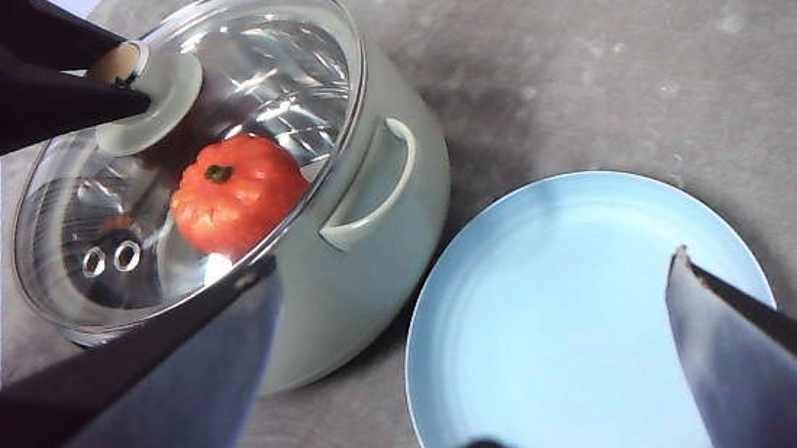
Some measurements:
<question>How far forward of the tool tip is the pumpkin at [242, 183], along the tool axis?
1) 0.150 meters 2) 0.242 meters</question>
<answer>2) 0.242 meters</answer>
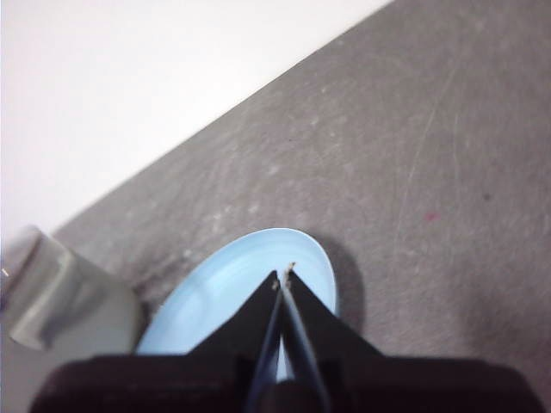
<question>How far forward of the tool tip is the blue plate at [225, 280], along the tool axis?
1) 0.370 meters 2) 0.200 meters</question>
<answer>2) 0.200 meters</answer>
